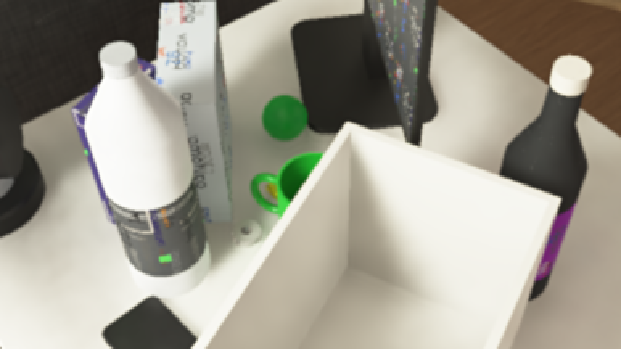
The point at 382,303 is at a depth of 905 millimeters.
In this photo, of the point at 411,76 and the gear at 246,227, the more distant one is the gear at 246,227.
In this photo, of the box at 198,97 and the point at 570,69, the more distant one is the box at 198,97.
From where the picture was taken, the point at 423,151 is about 753 millimeters away.
